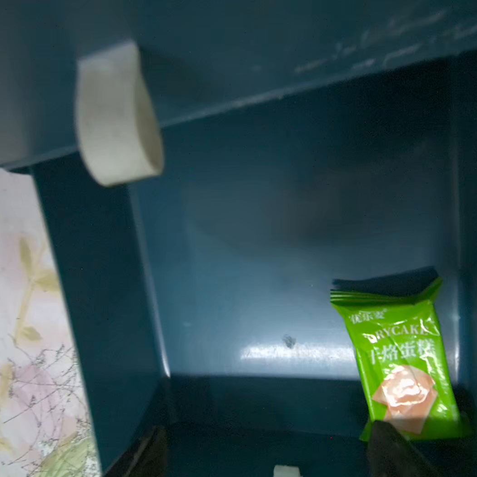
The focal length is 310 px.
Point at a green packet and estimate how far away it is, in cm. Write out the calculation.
Location: (394, 328)
Endpoints: (386, 295), (412, 438)
Apparent size = √((412 - 386)² + (438 - 295)²) = 145 px
Real size ≈ 6.6 cm
Distance from the camera = focal length · real size / apparent size = 310 · 6.6 / 145 = 14.1 cm
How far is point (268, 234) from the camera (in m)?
0.173
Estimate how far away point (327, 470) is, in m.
0.156
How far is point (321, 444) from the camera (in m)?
0.174
